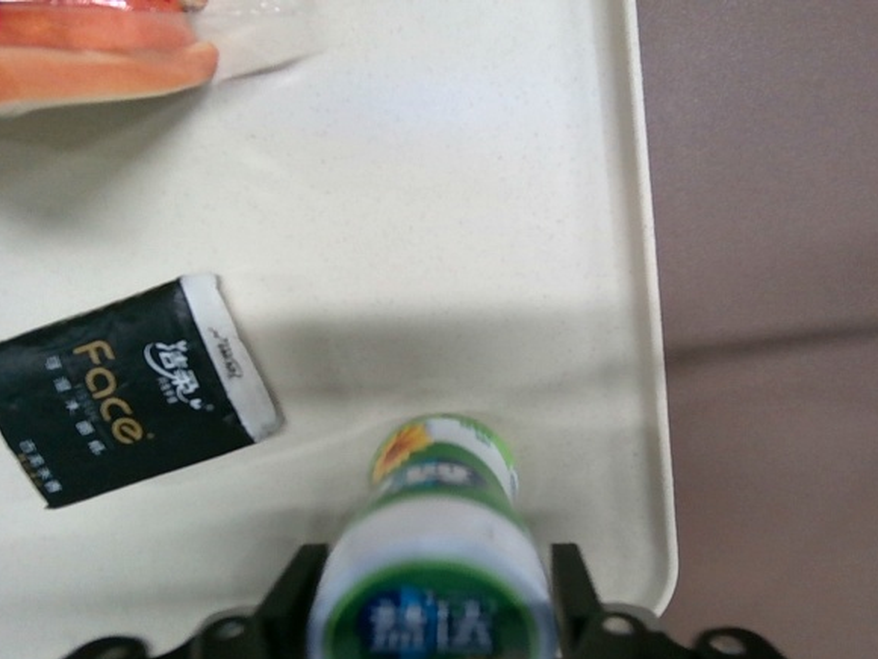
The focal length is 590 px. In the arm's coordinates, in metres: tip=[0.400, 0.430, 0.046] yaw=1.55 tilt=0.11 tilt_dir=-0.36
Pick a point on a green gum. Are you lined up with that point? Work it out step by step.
Green gum: pixel (439, 606)
Spot straight below the gripper: (443, 565)
Gap right in the image: about 0.003 m
Gap up in the image: about 0.011 m, after correcting for the viewing angle (in raw pixels, the point is below the landing spot)
Image right, in the arm's axes = (cos(yaw), sin(yaw)) = (cos(1.55), sin(1.55)) = (0.021, 1.000)
Image up, in the arm's axes = (-sin(yaw), cos(yaw)) = (-1.000, 0.021)
Move = gap right * image right + gap up * image up = 0.003 * (0.021, 1.000) + 0.011 * (-1.000, 0.021) = (-0.011, 0.003) m
Target = tip + move = (0.400, 0.430) + (-0.011, 0.003) = (0.389, 0.433) m
Length of the move = sqrt((-0.011)^2 + 0.003^2) = 0.011 m
Lined up (within 0.02 m)? 0.011 < 0.02, so yes
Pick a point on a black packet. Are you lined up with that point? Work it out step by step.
Black packet: pixel (126, 387)
Spot straight below the gripper: (443, 565)
Gap right in the image: about -0.094 m
Gap up in the image: about 0.043 m
Image right, in the arm's axes = (cos(yaw), sin(yaw)) = (cos(1.55), sin(1.55)) = (0.021, 1.000)
Image up, in the arm's axes = (-sin(yaw), cos(yaw)) = (-1.000, 0.021)
Move = gap right * image right + gap up * image up = -0.094 * (0.021, 1.000) + 0.043 * (-1.000, 0.021) = (-0.045, -0.093) m
Target = tip + move = (0.400, 0.430) + (-0.045, -0.093) = (0.355, 0.337) m
Length of the move = sqrt((-0.045)^2 + (-0.093)^2) = 0.103 m
Lined up (within 0.02 m)? 0.103 >= 0.02, so no
